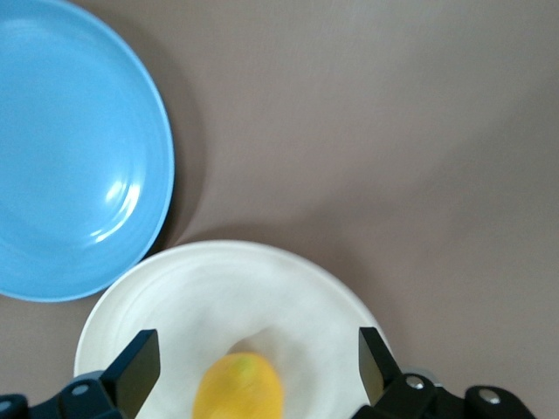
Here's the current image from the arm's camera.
**Question:** Can you tell how far the plate at pixel (183, 292) is from the camera? Answer in meters. Digits only.
**Answer:** 0.247

**Question:** Please tell me the depth of point (456, 82) as seen from the camera. Answer in meters. Digits only.
**Answer:** 0.218

**Question:** distance camera the lemon at pixel (238, 388)
Answer in meters. Digits only.
**Answer:** 0.206

**Question:** Give the depth of point (475, 326) relative to the camera. Answer in meters. Digits only.
**Answer:** 0.243

**Question:** How far is point (66, 132) from where the picture was taken? Answer in meters. Digits only.
**Answer:** 0.240

**Question:** If I'm looking through this camera, how far away is point (308, 75)? Answer in meters. Digits only.
**Answer:** 0.225

**Question:** Point (69, 107) is how far from the camera? Answer in meters. Digits only.
**Answer:** 0.237

